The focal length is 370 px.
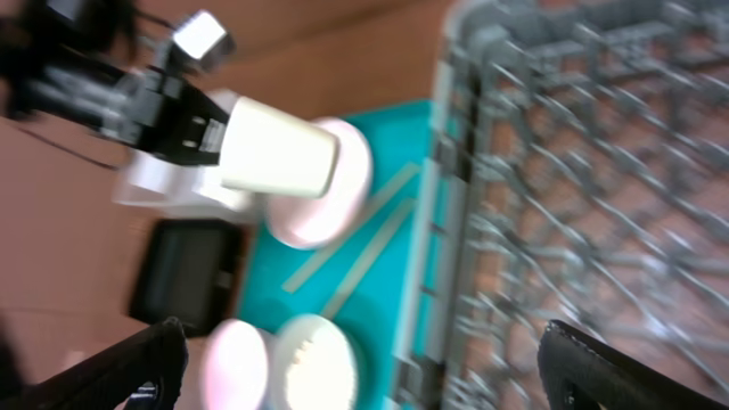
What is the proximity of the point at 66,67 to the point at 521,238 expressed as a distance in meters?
0.401

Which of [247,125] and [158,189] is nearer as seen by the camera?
[247,125]

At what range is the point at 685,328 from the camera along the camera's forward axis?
257 millimetres

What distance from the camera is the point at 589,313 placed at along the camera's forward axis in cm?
29.1

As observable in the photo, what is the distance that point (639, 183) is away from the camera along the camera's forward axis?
0.986 feet

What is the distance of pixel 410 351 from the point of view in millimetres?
280

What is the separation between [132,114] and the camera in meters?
0.269

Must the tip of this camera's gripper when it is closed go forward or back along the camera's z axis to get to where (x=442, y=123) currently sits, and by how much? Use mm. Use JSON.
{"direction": "forward", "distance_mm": 227}

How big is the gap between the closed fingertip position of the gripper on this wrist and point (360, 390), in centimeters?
32.7

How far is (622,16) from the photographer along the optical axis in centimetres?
31.6

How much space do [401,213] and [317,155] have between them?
0.593 ft

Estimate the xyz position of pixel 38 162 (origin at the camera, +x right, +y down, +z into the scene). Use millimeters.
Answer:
(-679, -86, 770)

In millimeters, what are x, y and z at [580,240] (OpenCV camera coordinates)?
(185, 32, 311)

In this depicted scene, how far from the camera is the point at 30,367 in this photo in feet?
2.538

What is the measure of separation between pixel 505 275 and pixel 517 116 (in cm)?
16.2

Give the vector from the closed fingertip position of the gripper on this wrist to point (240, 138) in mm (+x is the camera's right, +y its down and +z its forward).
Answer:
(-83, -80, 161)

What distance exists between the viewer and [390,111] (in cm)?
47.7

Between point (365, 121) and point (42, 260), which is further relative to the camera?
point (42, 260)

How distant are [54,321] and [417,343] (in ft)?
2.897

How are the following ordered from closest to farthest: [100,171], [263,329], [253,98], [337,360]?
[337,360] → [263,329] → [253,98] → [100,171]

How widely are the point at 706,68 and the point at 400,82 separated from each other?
0.314m

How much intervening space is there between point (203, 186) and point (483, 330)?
1.823 feet

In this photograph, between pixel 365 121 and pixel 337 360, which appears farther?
pixel 365 121

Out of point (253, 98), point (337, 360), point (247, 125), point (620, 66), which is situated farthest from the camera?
point (253, 98)

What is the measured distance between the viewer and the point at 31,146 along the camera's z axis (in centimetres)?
76.0

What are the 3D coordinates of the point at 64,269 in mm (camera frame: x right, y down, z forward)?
(-660, 147, 814)

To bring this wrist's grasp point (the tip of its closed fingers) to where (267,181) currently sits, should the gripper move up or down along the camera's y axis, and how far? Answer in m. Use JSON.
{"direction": "up", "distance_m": 0.051}
